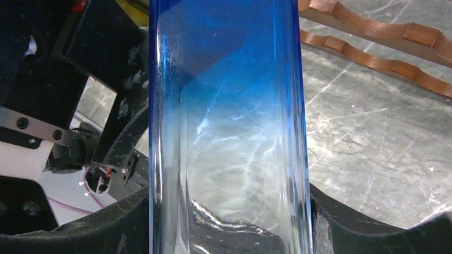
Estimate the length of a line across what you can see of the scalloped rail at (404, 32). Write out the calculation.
True span ≈ 2.7 cm
Endpoints: (399, 50), (408, 23)
Apparent span = √((408 - 399)² + (50 - 23)²) = 28 px
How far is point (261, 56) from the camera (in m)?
0.099
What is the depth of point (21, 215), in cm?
13.2
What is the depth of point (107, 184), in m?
0.609
